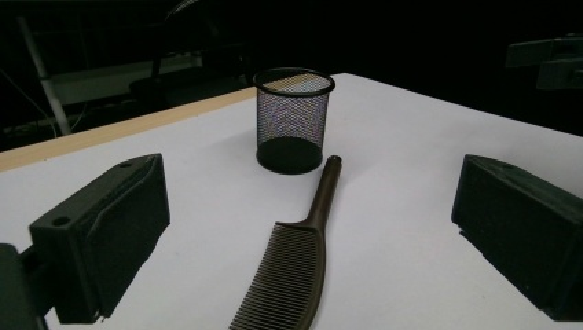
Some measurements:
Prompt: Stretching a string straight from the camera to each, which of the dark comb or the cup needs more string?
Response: The cup.

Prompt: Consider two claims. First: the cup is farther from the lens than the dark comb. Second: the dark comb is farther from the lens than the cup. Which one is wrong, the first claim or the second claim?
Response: The second claim.

